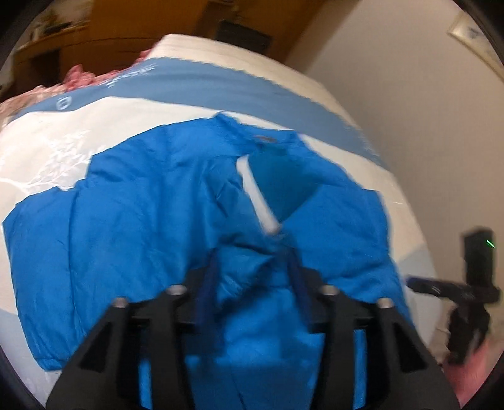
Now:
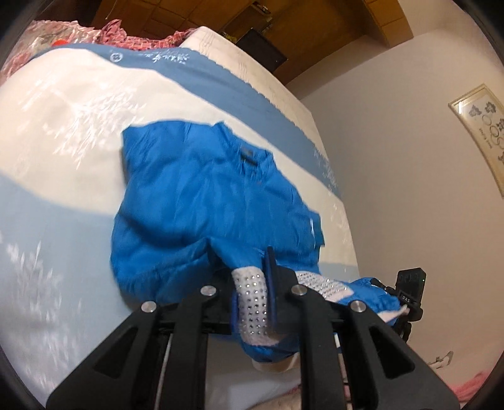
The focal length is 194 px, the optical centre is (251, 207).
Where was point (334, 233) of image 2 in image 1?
[395, 213]
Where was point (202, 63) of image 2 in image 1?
[175, 66]
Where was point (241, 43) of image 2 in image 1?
[220, 39]
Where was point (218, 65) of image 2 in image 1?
[196, 63]
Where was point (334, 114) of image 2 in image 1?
[344, 78]
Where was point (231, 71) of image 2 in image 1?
[216, 63]
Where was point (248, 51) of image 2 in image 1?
[231, 44]
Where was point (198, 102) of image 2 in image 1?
[178, 111]
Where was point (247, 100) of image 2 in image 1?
[245, 88]
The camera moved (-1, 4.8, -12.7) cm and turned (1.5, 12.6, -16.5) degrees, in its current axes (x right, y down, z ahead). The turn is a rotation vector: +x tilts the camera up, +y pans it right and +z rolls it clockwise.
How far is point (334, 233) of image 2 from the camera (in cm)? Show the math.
In image 1: (395, 213)
Lens distortion: too large to triangulate
Estimated depth ≈ 68.7 cm
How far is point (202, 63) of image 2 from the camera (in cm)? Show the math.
In image 1: (175, 66)
Lens distortion: too large to triangulate
Estimated depth ≈ 46.2 cm
